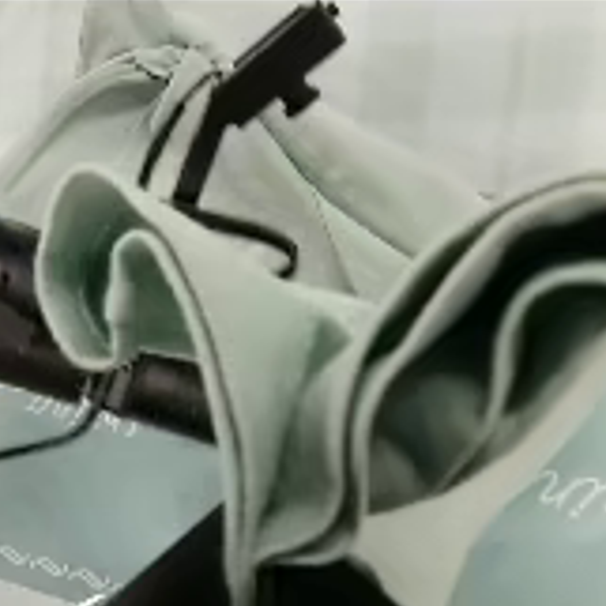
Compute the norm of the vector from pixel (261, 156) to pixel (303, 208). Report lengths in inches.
1.6 inches
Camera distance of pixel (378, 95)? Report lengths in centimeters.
47.6 centimeters
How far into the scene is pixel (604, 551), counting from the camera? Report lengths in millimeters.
409 millimeters
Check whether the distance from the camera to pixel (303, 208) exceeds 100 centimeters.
No
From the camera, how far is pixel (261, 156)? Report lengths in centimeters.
49.3 centimeters
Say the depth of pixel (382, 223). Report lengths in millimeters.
462 millimeters
